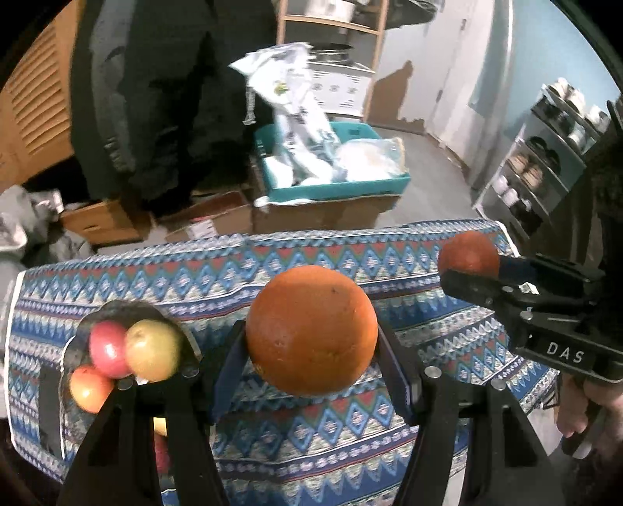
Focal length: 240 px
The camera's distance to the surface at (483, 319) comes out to 33 centimetres.
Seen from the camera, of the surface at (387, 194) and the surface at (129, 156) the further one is the surface at (387, 194).
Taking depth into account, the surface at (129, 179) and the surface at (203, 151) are 21 centimetres apart.
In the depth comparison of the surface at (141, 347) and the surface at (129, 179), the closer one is the surface at (141, 347).
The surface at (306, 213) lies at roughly 52 centimetres from the camera.
